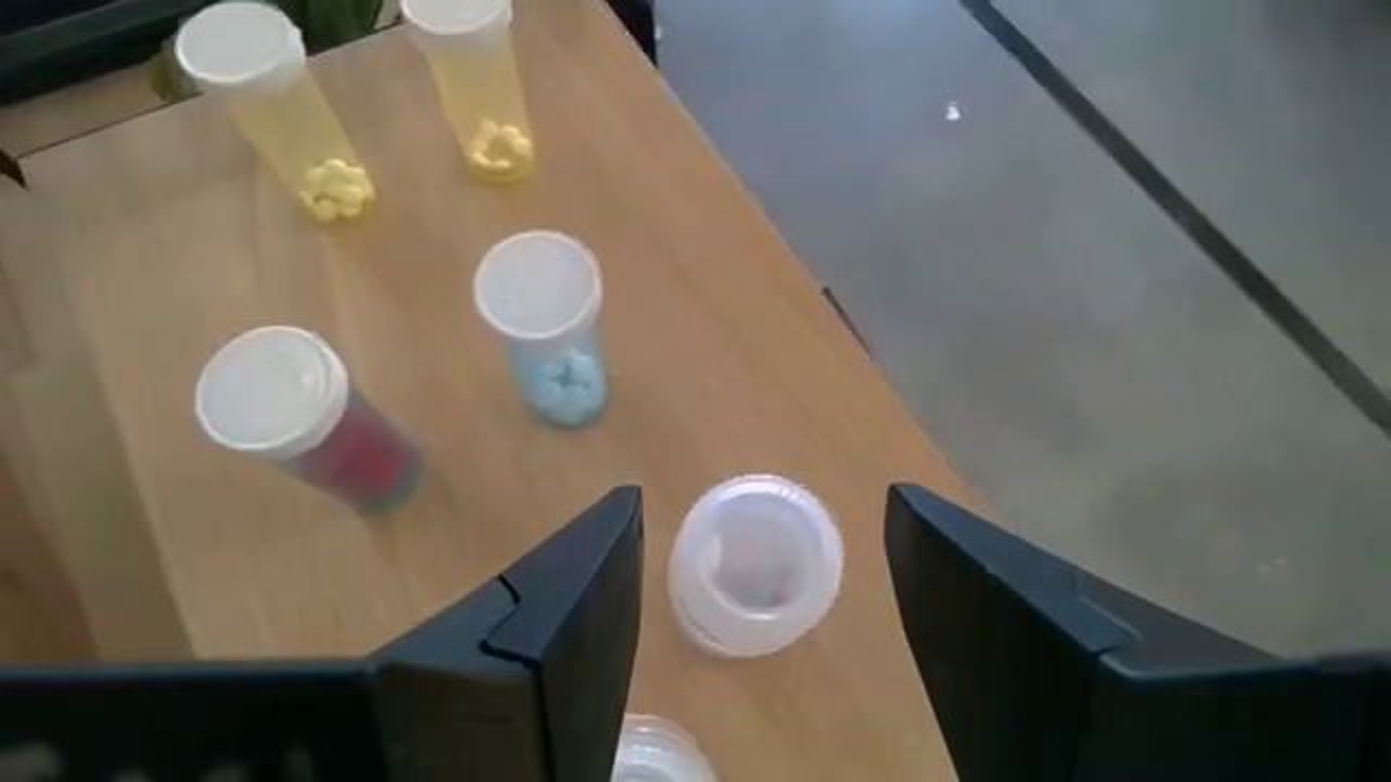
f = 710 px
Of the white cap seen at (761, 552) and the pale yellow bottle seen at (240, 44), the camera is closer to the white cap.
To fit around the white cap seen at (761, 552), the fingers should spread 33 millimetres.
Between the white cap seen at (761, 552) and the pale yellow bottle seen at (240, 44), the distance is 169 millimetres.
